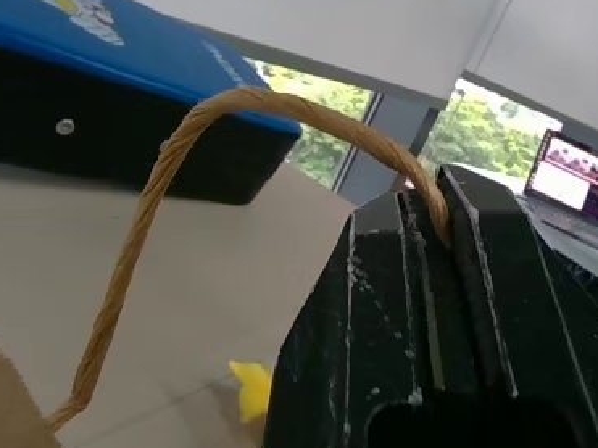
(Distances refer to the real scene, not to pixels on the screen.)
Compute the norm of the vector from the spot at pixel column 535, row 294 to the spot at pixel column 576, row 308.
0.004 metres
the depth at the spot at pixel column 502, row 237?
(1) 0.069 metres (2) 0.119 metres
1
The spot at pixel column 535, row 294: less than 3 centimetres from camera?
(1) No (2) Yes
1
